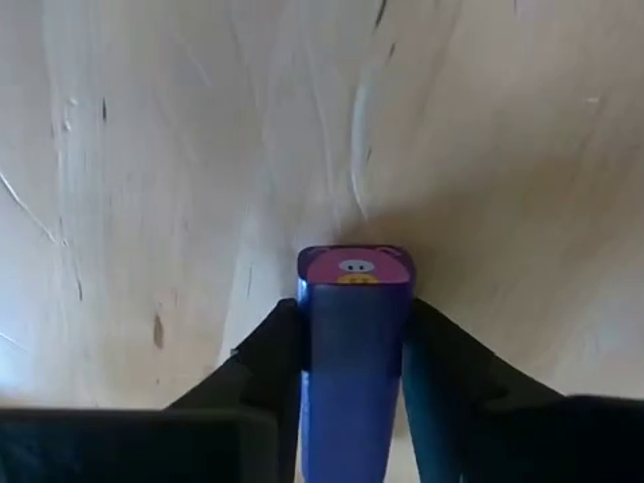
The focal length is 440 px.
(1) What distance is the spot at pixel (428,213) from the camera at? In cm, please. Digits only.
Solution: 9.2
(2) Tell me if the spot at pixel (591,230) is beyond 20 centimeters from the camera.
Solution: no
(3) Say whether the spot at pixel (578,177) is located less than 5.3 centimeters from the camera that shot this.
Solution: no
(4) The spot at pixel (336,271) to the spot at pixel (47,81), how far? In cm, please. Digits only.
Solution: 6.8
(5) How much distance separates the camera from the spot at pixel (336,271)? In cm, please. Digits only.
Solution: 8.8
